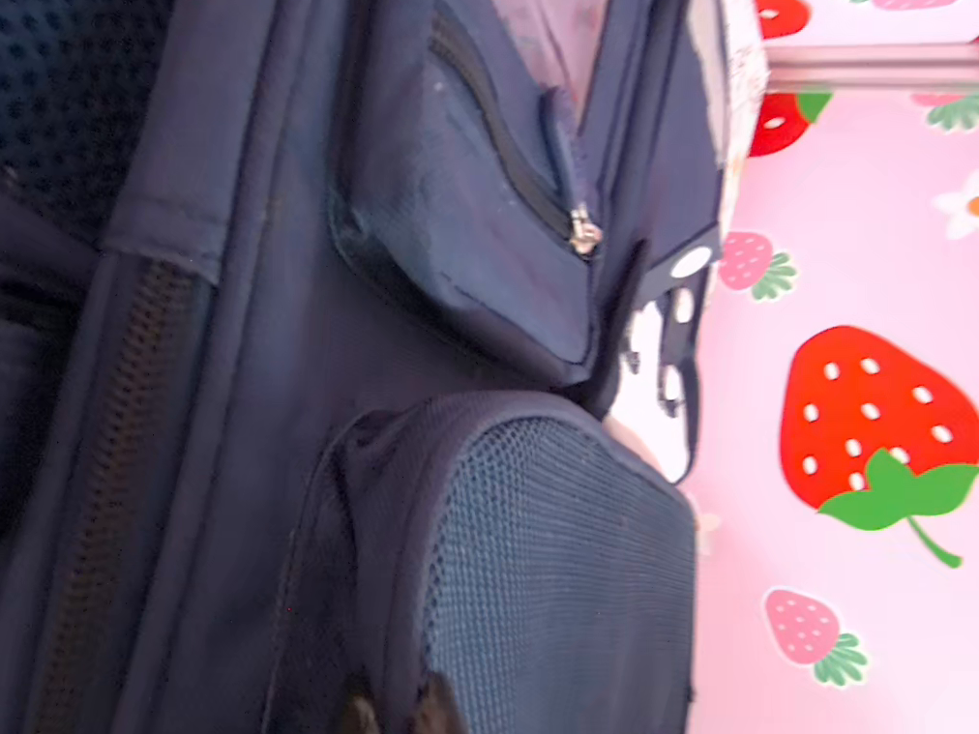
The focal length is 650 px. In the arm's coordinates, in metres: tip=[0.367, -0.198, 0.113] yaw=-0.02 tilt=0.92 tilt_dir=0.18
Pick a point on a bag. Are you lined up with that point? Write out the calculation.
Bag: pixel (188, 199)
Spot straight below the gripper: (294, 646)
Error right in the picture ≈ -0.009 m
Error up in the picture ≈ 0.067 m
Picture right, in the arm's axes = (cos(yaw), sin(yaw)) = (cos(-0.02), sin(-0.02)) = (1.000, -0.020)
Picture up, in the arm's axes = (-sin(yaw), cos(yaw)) = (0.020, 1.000)
Move = error right · picture right + error up · picture up = -0.009 · (1.000, -0.020) + 0.067 · (0.020, 1.000) = (-0.008, 0.067) m
Goal = tip + move = (0.367, -0.198) + (-0.008, 0.067) = (0.359, -0.131) m
Length of the move = √((-0.008)² + 0.067²) = 0.067 m
Lined up (within 0.02 m)? 0.067 ≥ 0.02, so no
